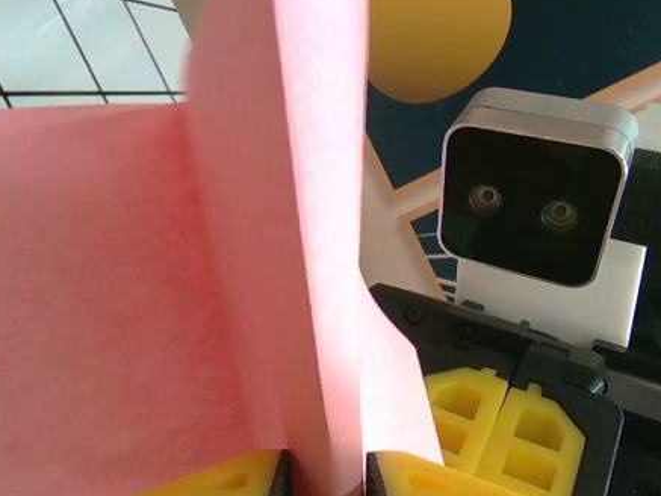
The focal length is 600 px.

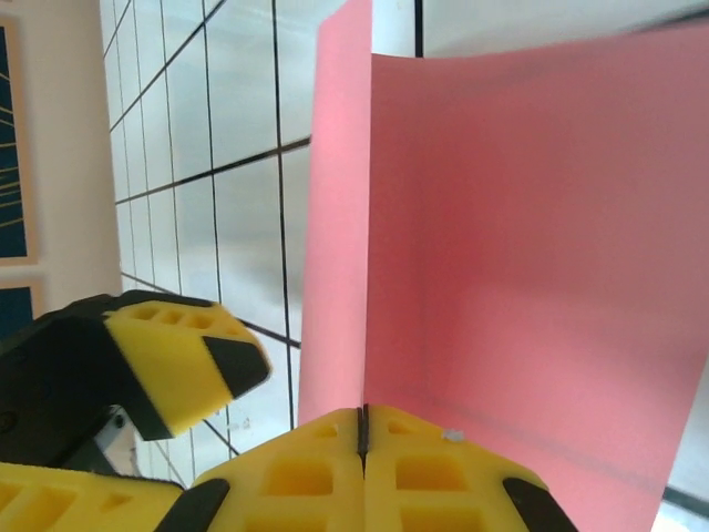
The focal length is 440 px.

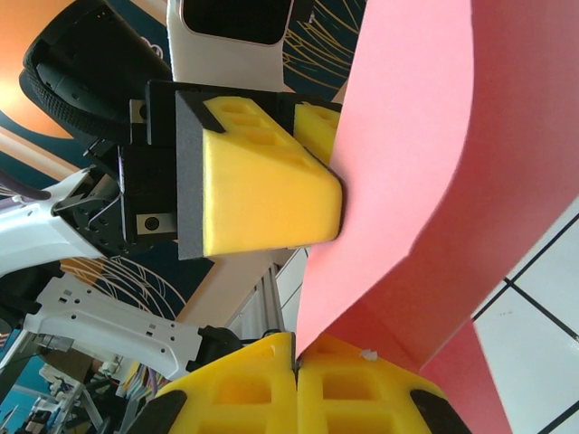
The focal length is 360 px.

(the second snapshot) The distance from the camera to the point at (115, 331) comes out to 6 inches.
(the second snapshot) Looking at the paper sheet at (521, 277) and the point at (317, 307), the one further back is the point at (317, 307).
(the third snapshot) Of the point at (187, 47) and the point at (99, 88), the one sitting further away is the point at (99, 88).
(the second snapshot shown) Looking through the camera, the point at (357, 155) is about 7 inches away.
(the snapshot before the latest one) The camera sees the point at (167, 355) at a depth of 6 inches.
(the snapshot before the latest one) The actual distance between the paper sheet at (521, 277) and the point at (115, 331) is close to 6 inches.
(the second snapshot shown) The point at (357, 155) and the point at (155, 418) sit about 5 inches from each other.
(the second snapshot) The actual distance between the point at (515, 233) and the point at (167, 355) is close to 5 inches.
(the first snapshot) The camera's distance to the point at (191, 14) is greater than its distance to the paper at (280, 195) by 26 inches.
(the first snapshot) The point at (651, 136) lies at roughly 6 inches from the camera.
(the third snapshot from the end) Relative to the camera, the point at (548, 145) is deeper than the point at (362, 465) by 2 inches.
